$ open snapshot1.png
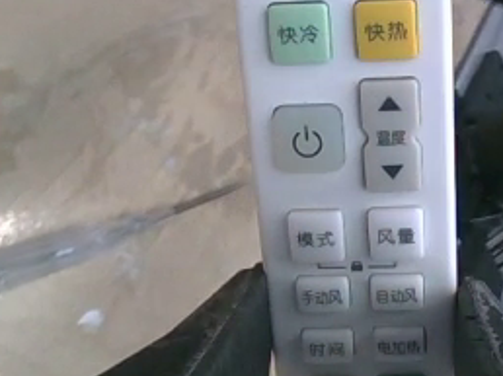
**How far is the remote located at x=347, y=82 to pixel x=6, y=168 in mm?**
Approx. 202 mm.

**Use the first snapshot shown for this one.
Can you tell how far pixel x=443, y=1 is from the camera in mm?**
Approx. 116 mm.

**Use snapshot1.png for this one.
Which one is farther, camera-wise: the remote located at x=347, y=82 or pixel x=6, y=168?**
Pixel x=6, y=168.

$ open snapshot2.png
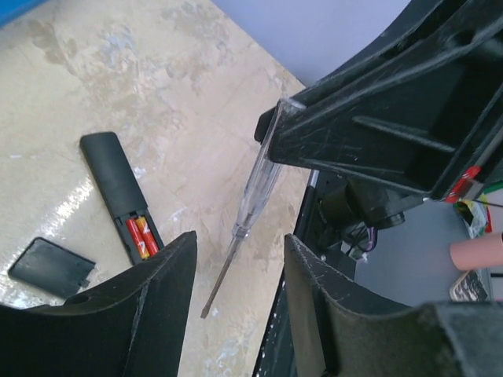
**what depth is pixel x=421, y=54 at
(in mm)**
Approx. 116 mm.

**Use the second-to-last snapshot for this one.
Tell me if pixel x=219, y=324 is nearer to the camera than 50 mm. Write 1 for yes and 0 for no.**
0

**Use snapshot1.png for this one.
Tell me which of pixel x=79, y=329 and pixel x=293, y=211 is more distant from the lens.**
Pixel x=79, y=329.

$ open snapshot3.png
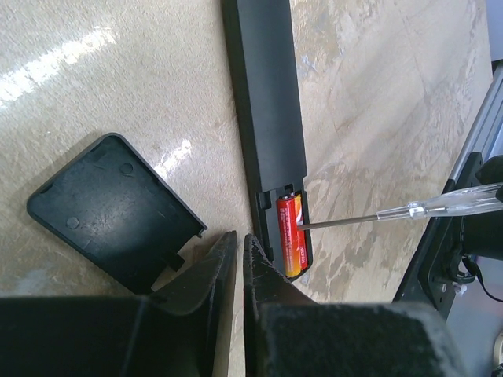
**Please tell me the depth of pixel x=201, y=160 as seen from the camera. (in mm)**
Approx. 138 mm.

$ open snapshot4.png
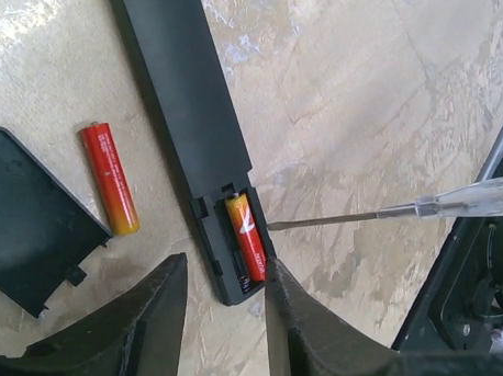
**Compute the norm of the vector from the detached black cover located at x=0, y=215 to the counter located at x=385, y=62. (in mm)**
Approx. 246 mm.

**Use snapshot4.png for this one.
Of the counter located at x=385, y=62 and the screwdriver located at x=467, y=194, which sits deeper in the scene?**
The counter.

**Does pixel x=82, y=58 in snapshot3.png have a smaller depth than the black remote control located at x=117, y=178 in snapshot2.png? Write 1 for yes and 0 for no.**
1

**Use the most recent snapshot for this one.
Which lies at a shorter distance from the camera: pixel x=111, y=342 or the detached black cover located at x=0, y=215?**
Pixel x=111, y=342.

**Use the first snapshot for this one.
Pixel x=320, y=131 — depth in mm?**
Approx. 126 mm.

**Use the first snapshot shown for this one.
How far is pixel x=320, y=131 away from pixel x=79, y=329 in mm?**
Approx. 205 mm.

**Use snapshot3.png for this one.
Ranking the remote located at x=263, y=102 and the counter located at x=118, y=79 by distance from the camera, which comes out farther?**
The remote.

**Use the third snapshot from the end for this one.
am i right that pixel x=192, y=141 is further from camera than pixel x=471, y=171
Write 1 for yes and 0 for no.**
1

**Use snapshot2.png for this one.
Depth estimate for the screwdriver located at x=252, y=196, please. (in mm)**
Approx. 139 mm.

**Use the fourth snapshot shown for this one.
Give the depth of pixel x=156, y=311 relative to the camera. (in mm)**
Approx. 95 mm.

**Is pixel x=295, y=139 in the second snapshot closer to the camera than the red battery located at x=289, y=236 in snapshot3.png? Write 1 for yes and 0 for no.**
1

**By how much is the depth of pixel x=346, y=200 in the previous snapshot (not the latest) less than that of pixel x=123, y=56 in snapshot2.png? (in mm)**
177 mm.

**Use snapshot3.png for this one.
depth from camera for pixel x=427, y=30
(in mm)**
Approx. 285 mm.

